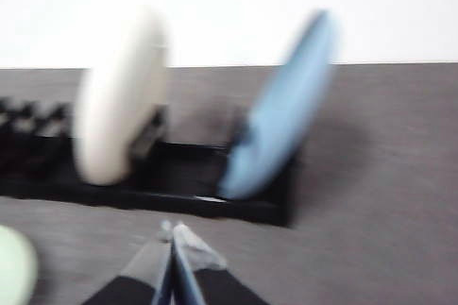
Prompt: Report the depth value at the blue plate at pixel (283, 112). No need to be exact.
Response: ~34 cm

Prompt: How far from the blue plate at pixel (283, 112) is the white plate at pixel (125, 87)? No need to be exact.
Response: ~15 cm

